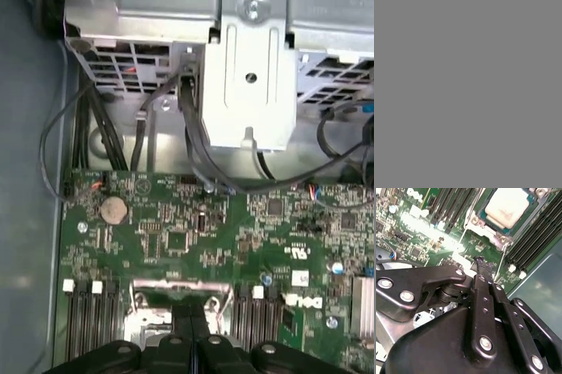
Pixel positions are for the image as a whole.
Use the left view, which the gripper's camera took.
How far off is the cpu cover at (180,290) from the green circuit board at (180,234)? They're about 4.2 cm apart.
distance from camera to the green circuit board at (180,234)? Maybe 23.5 cm.
nearer the camera? pixel (263,155) or pixel (265,111) Closer: pixel (265,111)
If you measured straight from pixel (101,33) to pixel (265,111) with a ruler, what would you get? I'd say 9.3 cm.
Find the distance between pixel (30,260) and the camera. Maybe 18.5 cm.
How much distance lies between pixel (208,36) and pixel (263,155), point to point? About 11.8 cm apart.
